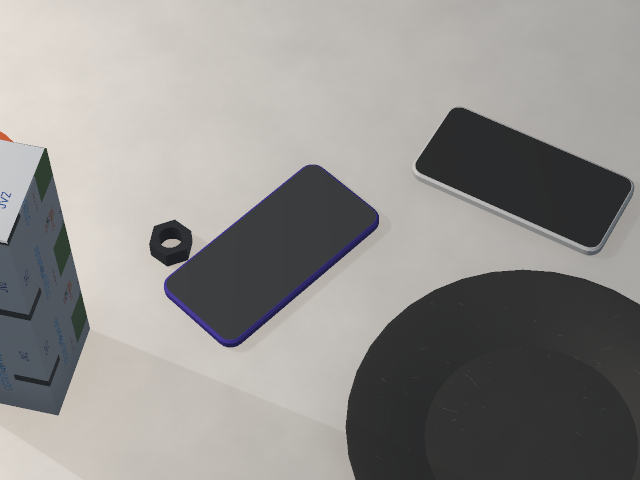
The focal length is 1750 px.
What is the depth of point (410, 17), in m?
1.288
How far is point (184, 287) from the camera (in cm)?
114.9
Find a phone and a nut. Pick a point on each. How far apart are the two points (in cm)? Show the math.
Phone: pixel (524, 180), depth ≈ 119.4 cm
Nut: pixel (171, 233), depth ≈ 117.6 cm
Difference across the image ≈ 24.3 cm
Depth difference = 119.4 − 117.6 = 1.8 cm
Straight-line distance = √(difference across the image² + depth difference²) = √(24.3² + 1.8²) = 24.4 cm
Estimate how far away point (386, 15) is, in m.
1.289
